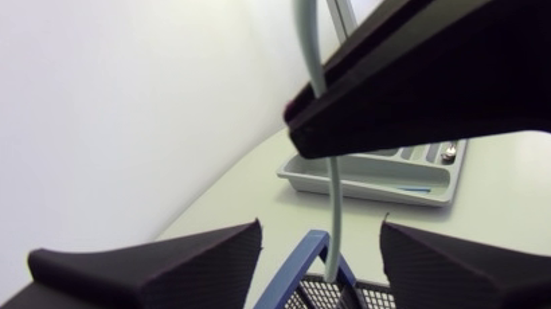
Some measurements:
Quick sanity check: the point at (x=96, y=32) more than 10 inches out from the camera? Reply YES or NO.
Answer:
YES.
Tell me the distance between the point at (x=442, y=108) and the point at (x=190, y=141). (Unit: inches)
Answer:
30.9 inches.
How far away does the point at (x=442, y=108) sit from the point where this was shot (inches)?
Answer:
2.6 inches.
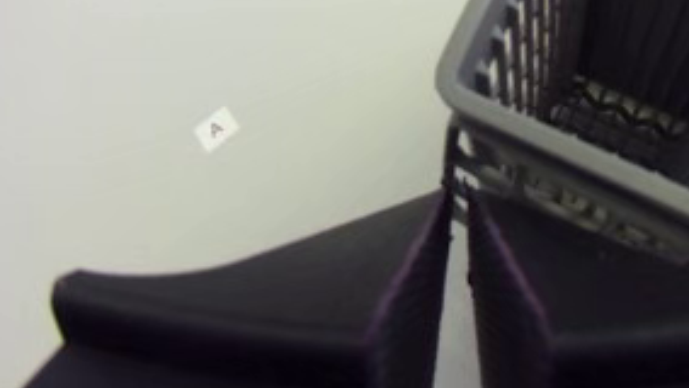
Quick sanity check: the point at (x=362, y=6) more than 20 inches out from the camera? Reply YES or NO.
Answer:
NO.
Tell me the distance between the point at (x=362, y=6) and the point at (x=44, y=331). (Unit: inches)
Answer:
8.4 inches.
How far away does the point at (x=44, y=331) sit from the point where this was shot (inches)?
Answer:
9.0 inches.
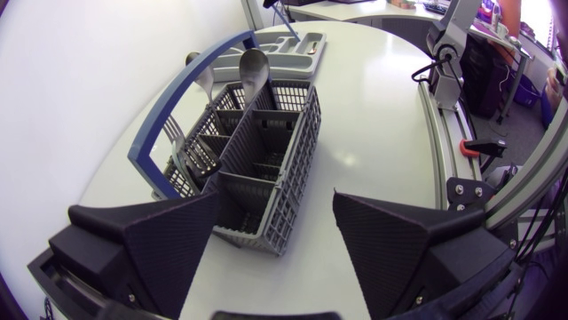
Quick sanity check: the point at (x=411, y=125) more than 9.6 inches out from the camera? Reply YES or NO.
Answer:
YES.
Tell me the distance between the point at (x=133, y=56) and the point at (x=237, y=24). (Unit: inches)
Answer:
29.5 inches.
How far away does the point at (x=122, y=162) sit from the point where this was shot (inches)?
Answer:
18.3 inches.
